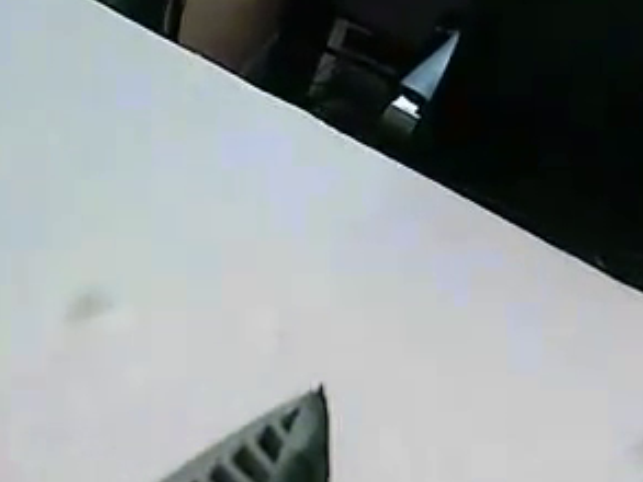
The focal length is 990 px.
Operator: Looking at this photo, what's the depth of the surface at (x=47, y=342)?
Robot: About 0.35 metres.
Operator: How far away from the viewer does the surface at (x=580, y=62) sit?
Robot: About 0.65 metres.
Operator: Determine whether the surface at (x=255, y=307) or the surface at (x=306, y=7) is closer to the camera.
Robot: The surface at (x=255, y=307).
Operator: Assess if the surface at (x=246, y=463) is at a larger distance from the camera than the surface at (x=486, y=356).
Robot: No.
